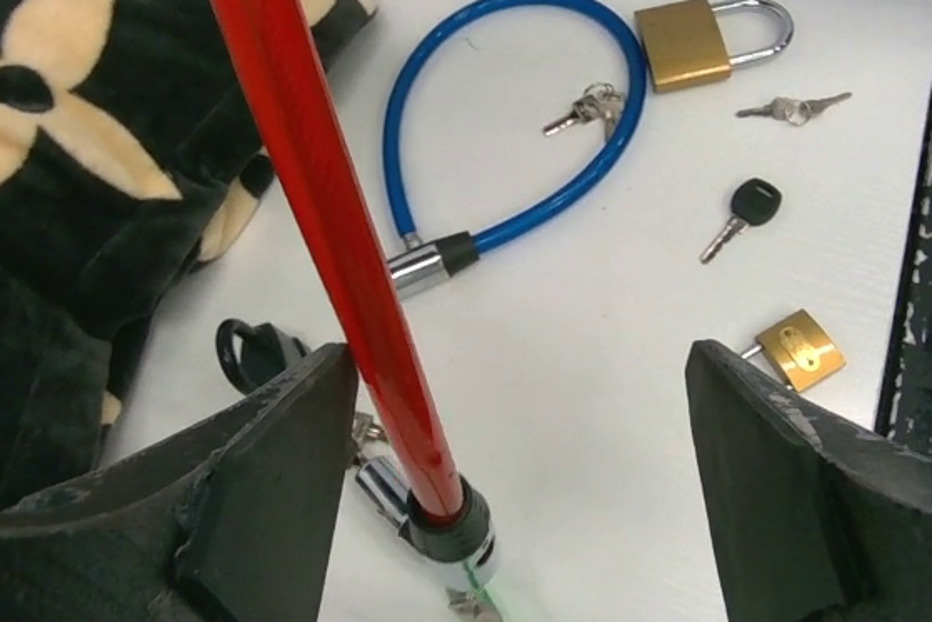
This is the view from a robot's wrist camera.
Distance from the claw tips to the key @ (757, 195) is estimated at 315 mm.
The approach-axis offset between the TCP and the pillow @ (40, 167) is 194 mm.
From the fingertips, the distance to the brass padlock @ (689, 59) comes to 368 mm.
